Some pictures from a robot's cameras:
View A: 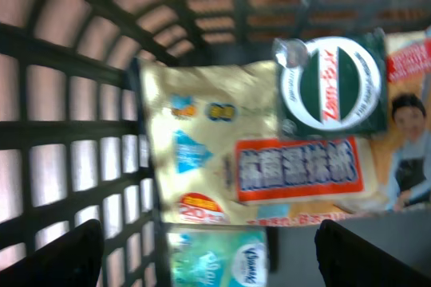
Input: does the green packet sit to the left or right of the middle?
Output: right
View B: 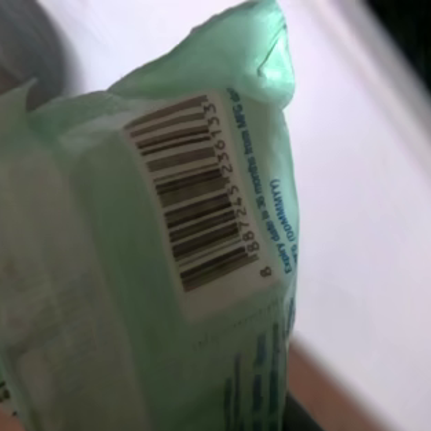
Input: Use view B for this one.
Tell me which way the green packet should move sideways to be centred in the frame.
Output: right
